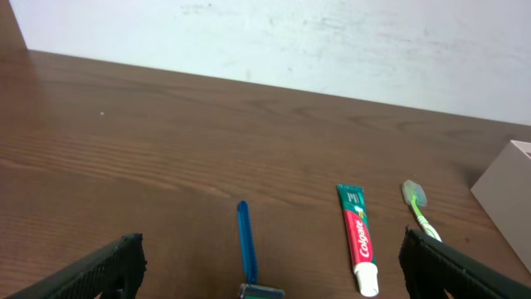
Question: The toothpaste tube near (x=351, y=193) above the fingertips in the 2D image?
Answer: Yes.

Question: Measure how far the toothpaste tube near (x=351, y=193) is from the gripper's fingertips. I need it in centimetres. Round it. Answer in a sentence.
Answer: Distance from the claw tips to the toothpaste tube near (x=351, y=193) is estimated at 27 centimetres.

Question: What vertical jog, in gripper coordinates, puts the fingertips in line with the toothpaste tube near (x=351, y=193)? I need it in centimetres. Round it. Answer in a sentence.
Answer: For the arm to point straight at the toothpaste tube near (x=351, y=193), its up/down shift in the tool frame is 13 centimetres down.

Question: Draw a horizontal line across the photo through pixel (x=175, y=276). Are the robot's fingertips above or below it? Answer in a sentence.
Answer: The robot's fingertips appear above pixel (x=175, y=276) in the photo.

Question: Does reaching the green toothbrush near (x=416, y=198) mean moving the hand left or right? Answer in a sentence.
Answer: Relative to my fingers, the green toothbrush near (x=416, y=198) is on my right.

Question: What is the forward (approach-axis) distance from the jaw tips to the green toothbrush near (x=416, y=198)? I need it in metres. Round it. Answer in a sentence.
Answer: The forward distance from the fingertips along the approach axis to the green toothbrush near (x=416, y=198) is 0.21 metres.

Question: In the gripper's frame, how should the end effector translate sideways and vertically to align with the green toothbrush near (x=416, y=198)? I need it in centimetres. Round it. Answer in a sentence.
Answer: In the end effector's frame, pointing the fingers straight at the green toothbrush near (x=416, y=198) calls for a shift of 19 centimetres to the right and 14 centimetres down.

